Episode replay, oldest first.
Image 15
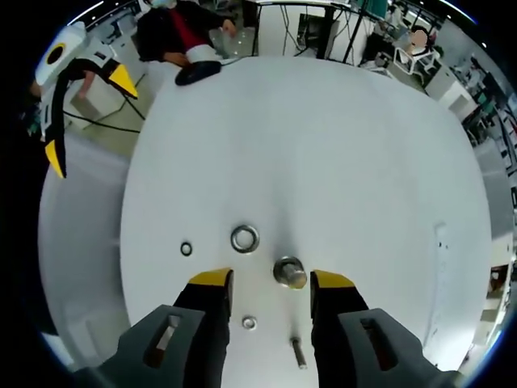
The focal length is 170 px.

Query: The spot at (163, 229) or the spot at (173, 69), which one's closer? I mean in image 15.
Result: the spot at (163, 229)
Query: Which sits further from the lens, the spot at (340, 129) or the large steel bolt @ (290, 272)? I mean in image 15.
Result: the spot at (340, 129)
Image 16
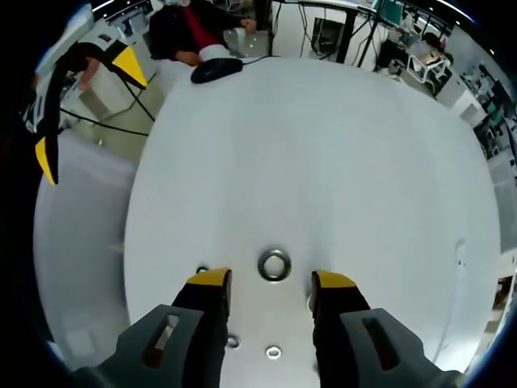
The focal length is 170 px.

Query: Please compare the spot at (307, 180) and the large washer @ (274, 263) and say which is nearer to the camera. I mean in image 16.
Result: the large washer @ (274, 263)
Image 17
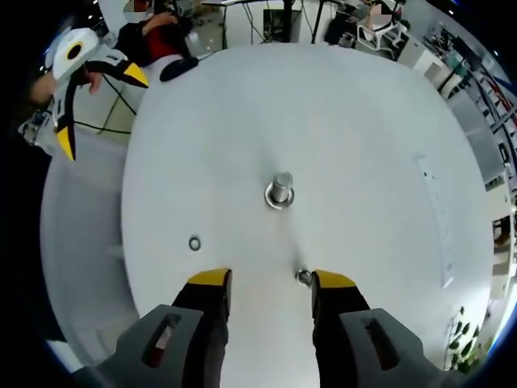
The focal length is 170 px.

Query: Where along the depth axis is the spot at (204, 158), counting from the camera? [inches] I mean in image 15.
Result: ~9 in
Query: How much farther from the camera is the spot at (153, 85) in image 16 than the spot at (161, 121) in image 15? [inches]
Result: 46 in
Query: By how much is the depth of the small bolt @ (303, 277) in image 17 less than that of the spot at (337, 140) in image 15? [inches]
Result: 2 in
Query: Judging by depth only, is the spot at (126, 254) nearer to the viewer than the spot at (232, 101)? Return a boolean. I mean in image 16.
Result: true
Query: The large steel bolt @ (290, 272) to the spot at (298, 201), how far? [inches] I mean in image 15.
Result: ~4 in
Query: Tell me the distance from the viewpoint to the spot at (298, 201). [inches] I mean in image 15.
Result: ~9 in
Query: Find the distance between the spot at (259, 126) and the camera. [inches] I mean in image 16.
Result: ~9 in
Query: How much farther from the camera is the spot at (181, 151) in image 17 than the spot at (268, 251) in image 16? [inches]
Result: 3 in
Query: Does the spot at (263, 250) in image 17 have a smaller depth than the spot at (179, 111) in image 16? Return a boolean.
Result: true
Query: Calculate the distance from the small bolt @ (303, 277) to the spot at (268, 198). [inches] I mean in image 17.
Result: ~4 in
